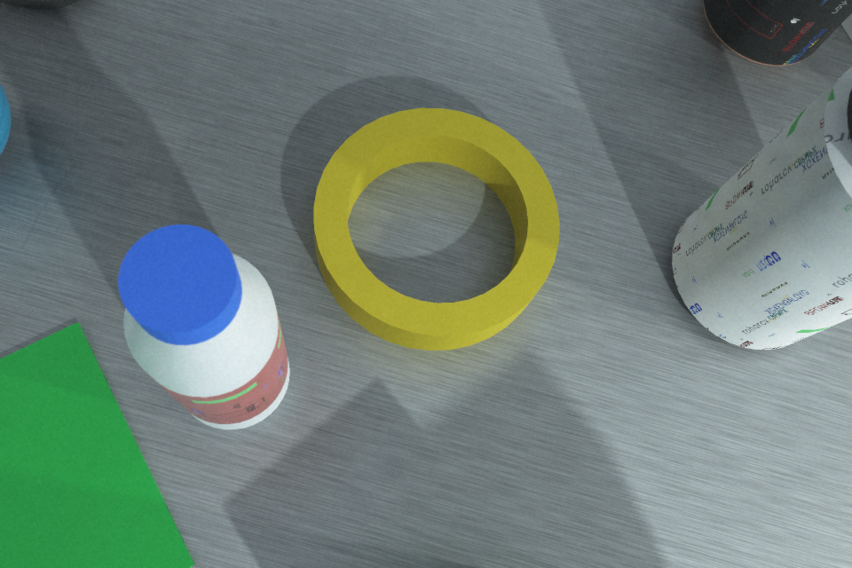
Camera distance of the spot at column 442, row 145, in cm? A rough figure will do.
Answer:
About 34 centimeters.
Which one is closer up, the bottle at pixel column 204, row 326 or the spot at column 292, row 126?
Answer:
Going with the bottle at pixel column 204, row 326.
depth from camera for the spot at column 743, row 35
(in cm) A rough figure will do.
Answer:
Maybe 38 centimeters.
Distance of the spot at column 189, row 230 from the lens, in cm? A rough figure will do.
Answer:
It's about 20 centimeters away.
